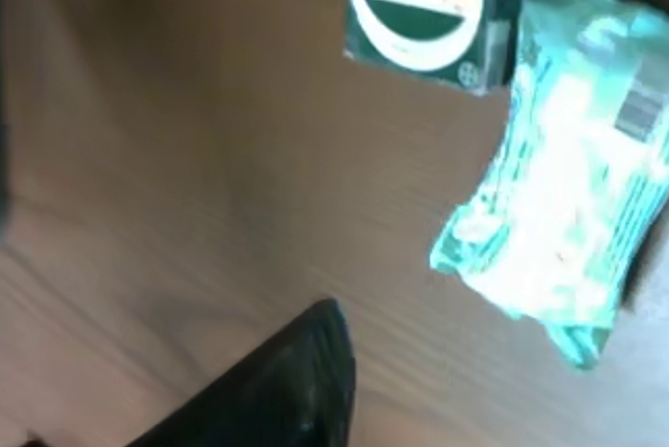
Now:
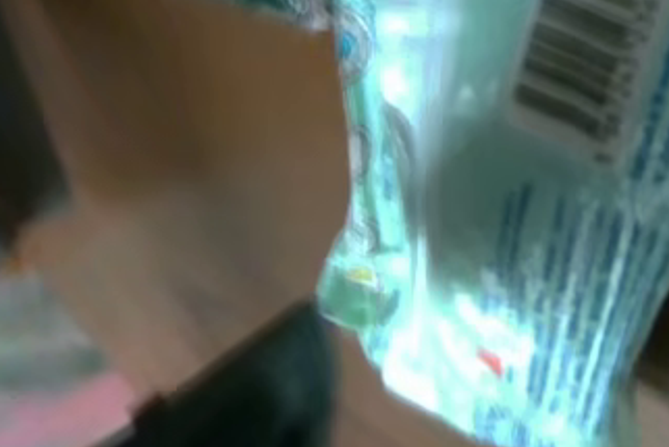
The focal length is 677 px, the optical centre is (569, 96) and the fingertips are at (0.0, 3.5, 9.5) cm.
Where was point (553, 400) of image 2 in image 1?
[595, 273]
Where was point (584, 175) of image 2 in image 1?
[636, 160]
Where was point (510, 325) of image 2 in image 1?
[581, 235]
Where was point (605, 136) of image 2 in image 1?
[648, 143]
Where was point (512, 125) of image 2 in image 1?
[608, 137]
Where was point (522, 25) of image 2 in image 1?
[618, 100]
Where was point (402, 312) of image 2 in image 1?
[498, 246]
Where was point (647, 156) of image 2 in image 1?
[663, 153]
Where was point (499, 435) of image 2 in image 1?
[557, 303]
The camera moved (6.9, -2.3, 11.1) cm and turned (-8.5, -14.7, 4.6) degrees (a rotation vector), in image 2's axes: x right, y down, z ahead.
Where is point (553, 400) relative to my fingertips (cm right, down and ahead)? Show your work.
Same point in image 1: (595, 273)
Lens distortion: small
Without the rotation = (595, 273) rotated by (8.5, 14.7, -4.6) degrees = (782, 164)
Parallax in y = 164 - 400 = -236 px
Pixels from centre = 164 - 96 = 68 px
Depth = (focal length * move down - pixels from centre * move ahead) / parallax = (677 * (-2.3) - 68 * 11.1) / (-236) = (-1557.1 - 754.8) / (-236) = -2311.9 / (-236) = 9.8 cm
Right of the camera = (x - centre x) * depth / focal length = (553 - 569) * 9.8 / 677 = -0.2 cm
Down from the camera = (y - centre y) * depth / focal length = (400 - 96) * 9.8 / 677 = 4.4 cm
Offset = (right, down, depth) - fingertips = (-0.2, 4.4, 9.8) - (0.0, 3.5, 9.5) = (-0.2, 0.9, 0.3) cm
Would closing now pinch that exact spot? maybe
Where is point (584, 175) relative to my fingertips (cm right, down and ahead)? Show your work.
Same point in image 1: (636, 160)
Lens distortion: small
Without the rotation = (636, 160) rotated by (8.5, 14.7, -4.6) degrees = (821, 46)
Parallax in x = 821 - 584 = 237 px
Pixels from centre = 821 - 569 = 252 px
Depth = (focal length * move right - pixels from centre * move ahead) / parallax = (677 * 6.9 - 252 * 11.1) / 237 = (4671.3 - 2797.2) / 237 = 1874.1 / 237 = 7.9 cm
Right of the camera = (x - centre x) * depth / focal length = (584 - 569) * 7.9 / 677 = 0.2 cm
Down from the camera = (y - centre y) * depth / focal length = (175 - 96) * 7.9 / 677 = 0.9 cm
Offset = (right, down, depth) - fingertips = (0.2, 0.9, 7.9) - (0.0, 3.5, 9.5) = (0.2, -2.6, -1.6) cm
Would closing now pinch that exact spot? no
